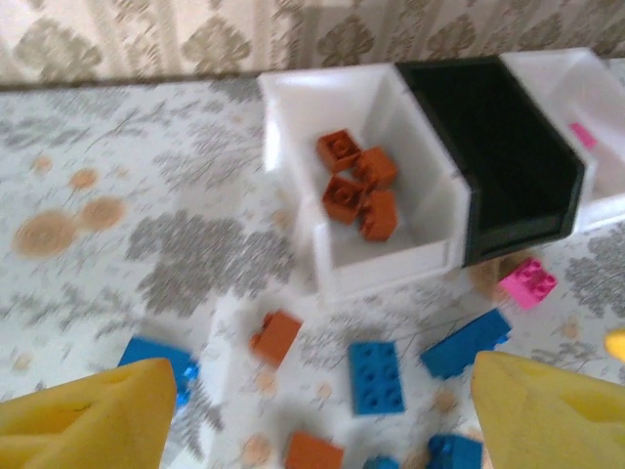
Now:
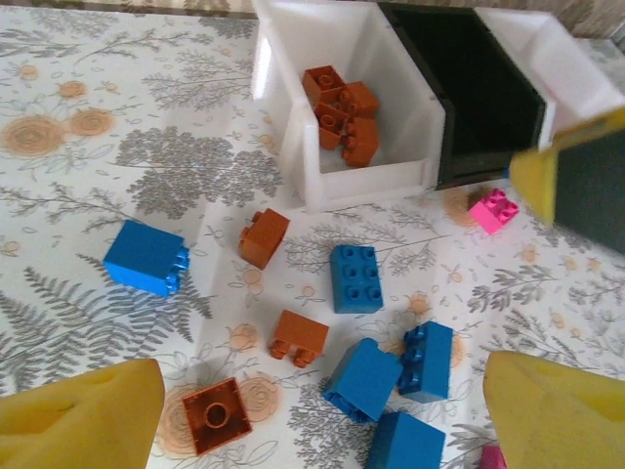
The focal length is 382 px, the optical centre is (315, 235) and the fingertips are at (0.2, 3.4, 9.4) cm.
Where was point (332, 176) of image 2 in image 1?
[346, 268]
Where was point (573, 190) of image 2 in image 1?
out of view
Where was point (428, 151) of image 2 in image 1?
[452, 231]
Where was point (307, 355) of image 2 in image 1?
out of view
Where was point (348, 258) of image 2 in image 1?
[366, 358]
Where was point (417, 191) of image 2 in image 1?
[441, 271]
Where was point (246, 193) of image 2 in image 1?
[258, 282]
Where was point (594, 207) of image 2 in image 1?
out of view
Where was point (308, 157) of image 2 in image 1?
[318, 256]
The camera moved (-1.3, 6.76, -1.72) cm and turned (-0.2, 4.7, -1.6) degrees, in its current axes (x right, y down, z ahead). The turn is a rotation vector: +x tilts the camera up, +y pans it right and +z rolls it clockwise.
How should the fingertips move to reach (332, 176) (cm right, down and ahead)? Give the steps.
Match in image 1: (346, 268)
Lens distortion: small
With the camera's turn undone = (346, 268) rotated by (0.2, -4.7, 1.6) degrees = (314, 267)
Parallax in y = 267 - 176 = 91 px
Pixels from centre = 267 - 235 = 32 px
Depth = (focal length * move down - pixels from centre * move ahead) / parallax = (382 * 6.76 - 32 * (-1.72)) / 91 = (2582.32 - (-55.04)) / 91 = 2637.36 / 91 = 29.0 cm
Right of the camera = (x - centre x) * depth / focal length = (332 - 315) * 29.0 / 382 = 1.3 cm
Down from the camera = (y - centre y) * depth / focal length = (176 - 235) * 29.0 / 382 = -4.5 cm
From the fingertips = (right, down, depth) - fingertips = (1.3, -4.5, 29.0) - (0.2, 3.4, 9.4) = (1.1, -7.9, 19.6) cm
Between the fingers? no
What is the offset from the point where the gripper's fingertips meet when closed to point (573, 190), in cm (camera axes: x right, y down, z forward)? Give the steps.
Match in image 1: out of view, so can't triangulate
Depth ~ 15.8 cm
Right of the camera = (x - centre x) * depth / focal length = (573 - 315) * 15.8 / 382 = 10.7 cm
Down from the camera = (y - centre y) * depth / focal length = (190 - 235) * 15.8 / 382 = -1.9 cm
From the fingertips = (right, down, depth) - fingertips = (10.7, -1.9, 15.8) - (0.2, 3.4, 9.4) = (10.5, -5.3, 6.4) cm
Between the fingers? no
